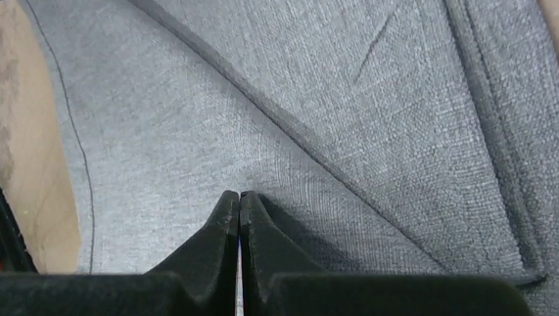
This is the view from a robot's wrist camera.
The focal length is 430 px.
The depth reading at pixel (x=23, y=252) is 411 mm.
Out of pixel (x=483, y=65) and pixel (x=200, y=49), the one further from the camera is pixel (x=200, y=49).
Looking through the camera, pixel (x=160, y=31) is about 187 mm away.
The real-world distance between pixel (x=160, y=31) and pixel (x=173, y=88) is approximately 28 mm.
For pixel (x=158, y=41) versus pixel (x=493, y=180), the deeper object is pixel (x=158, y=41).
